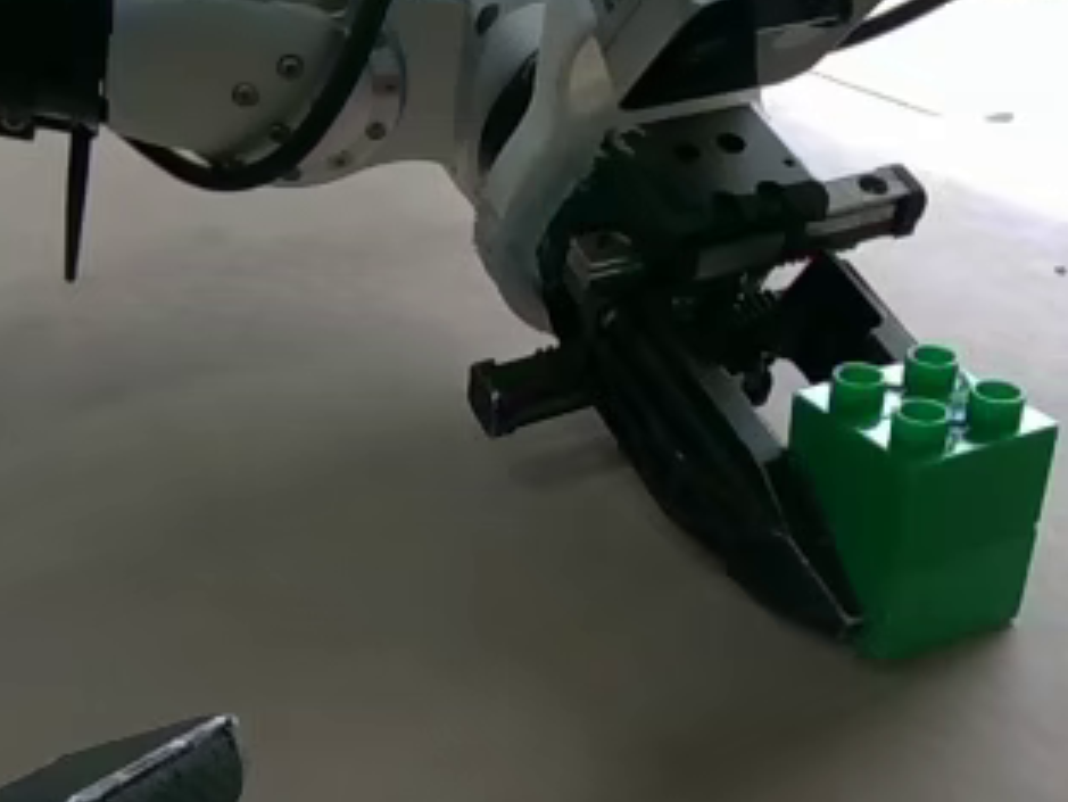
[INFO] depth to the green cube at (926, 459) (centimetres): 21.9
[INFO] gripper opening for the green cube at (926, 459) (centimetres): 3.9
